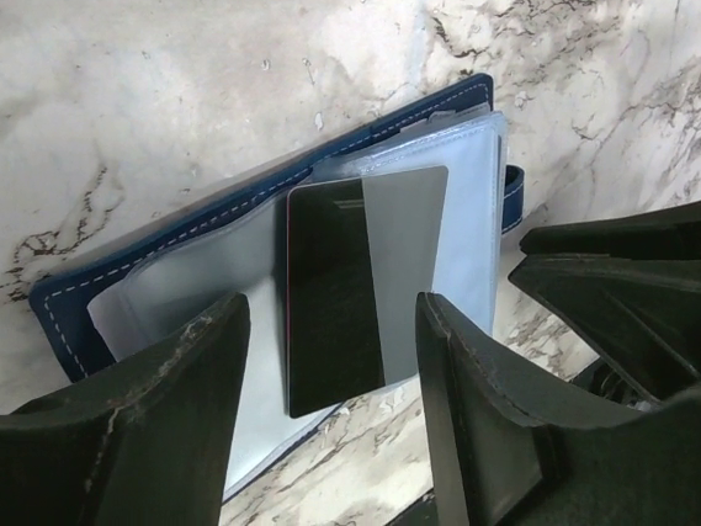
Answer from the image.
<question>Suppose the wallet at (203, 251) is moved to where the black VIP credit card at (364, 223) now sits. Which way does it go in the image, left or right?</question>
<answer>right</answer>
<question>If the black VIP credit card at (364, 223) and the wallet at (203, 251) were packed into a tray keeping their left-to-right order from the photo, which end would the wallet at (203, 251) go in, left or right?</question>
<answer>left</answer>
